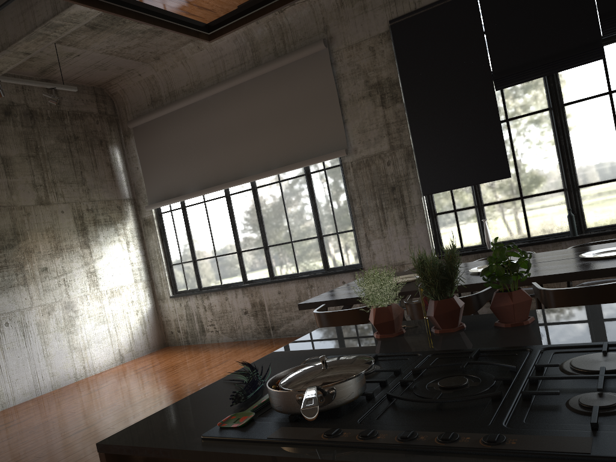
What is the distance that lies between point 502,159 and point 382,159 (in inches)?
66.2

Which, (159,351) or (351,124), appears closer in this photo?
(351,124)

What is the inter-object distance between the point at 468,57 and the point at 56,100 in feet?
18.2

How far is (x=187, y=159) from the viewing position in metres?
9.78

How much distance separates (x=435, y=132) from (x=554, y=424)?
6812 mm

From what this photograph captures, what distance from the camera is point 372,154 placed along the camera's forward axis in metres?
7.92

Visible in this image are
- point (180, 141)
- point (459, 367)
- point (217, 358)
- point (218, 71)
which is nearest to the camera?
point (459, 367)

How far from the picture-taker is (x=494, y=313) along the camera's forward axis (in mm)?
1888

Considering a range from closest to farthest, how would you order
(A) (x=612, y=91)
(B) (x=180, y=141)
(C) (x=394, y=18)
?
(A) (x=612, y=91)
(C) (x=394, y=18)
(B) (x=180, y=141)

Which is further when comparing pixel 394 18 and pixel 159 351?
pixel 159 351

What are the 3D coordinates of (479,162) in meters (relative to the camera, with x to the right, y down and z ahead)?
(2.30, -1.16, 7.17)

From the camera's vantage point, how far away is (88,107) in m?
10.1

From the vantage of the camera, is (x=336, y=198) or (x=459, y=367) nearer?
(x=459, y=367)

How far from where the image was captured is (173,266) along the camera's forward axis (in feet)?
34.5

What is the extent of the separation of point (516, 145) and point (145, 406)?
18.9ft

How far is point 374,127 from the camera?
25.8 ft

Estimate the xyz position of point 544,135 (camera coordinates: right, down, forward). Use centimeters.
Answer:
(301, -143, 679)

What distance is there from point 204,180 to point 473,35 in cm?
507

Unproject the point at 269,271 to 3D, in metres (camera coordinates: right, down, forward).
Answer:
(-0.66, 0.40, 9.26)

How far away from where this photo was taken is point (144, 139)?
33.6ft

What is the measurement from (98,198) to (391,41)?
5962mm

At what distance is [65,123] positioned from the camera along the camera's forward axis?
378 inches

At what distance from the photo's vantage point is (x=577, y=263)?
456 cm
